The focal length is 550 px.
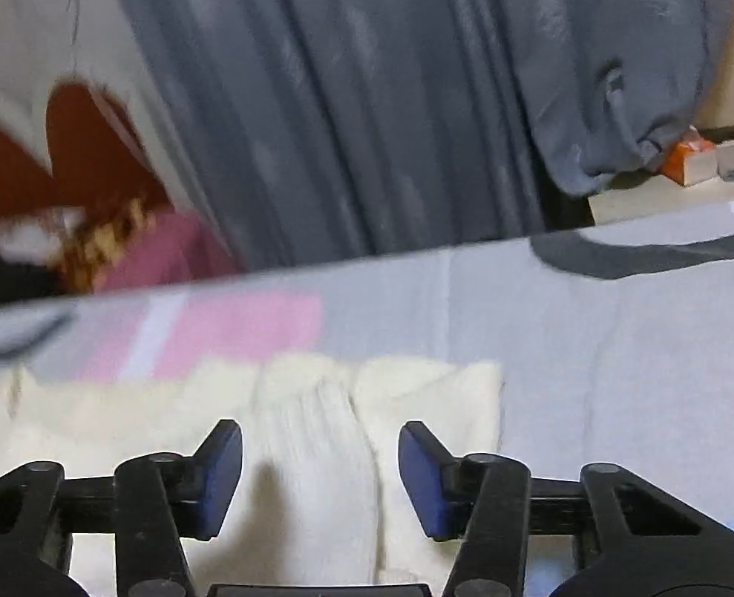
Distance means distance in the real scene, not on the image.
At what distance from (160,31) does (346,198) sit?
0.56 metres

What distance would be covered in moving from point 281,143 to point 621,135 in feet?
2.24

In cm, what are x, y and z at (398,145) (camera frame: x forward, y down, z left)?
(112.2, -31.7, -6.9)

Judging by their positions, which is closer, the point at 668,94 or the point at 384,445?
the point at 384,445

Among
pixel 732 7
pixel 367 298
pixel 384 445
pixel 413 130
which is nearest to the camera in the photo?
pixel 384 445

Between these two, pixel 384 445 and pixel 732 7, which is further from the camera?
pixel 732 7

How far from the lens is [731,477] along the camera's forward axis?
0.16 meters

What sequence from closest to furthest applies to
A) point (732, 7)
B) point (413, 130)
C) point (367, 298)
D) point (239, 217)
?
point (367, 298)
point (732, 7)
point (413, 130)
point (239, 217)

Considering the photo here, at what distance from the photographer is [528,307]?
0.26 m

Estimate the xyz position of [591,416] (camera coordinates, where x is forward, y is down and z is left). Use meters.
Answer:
(0.198, 0.045, -0.087)

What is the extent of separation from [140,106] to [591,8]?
1022mm

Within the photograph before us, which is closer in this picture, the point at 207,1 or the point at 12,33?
the point at 207,1

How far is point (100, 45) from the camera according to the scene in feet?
3.75

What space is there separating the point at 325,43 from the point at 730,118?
83.8cm

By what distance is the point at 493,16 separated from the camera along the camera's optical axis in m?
0.92

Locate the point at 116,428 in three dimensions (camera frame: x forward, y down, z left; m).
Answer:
(0.235, 0.061, 0.117)

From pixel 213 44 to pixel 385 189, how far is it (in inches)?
18.75

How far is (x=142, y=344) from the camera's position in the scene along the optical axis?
0.33 metres

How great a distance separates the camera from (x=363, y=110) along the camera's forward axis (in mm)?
1078

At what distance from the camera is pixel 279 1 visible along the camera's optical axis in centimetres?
95.0

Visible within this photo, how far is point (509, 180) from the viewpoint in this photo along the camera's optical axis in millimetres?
1100

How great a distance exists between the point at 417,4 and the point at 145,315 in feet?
2.87

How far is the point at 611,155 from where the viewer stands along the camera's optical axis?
0.92 m
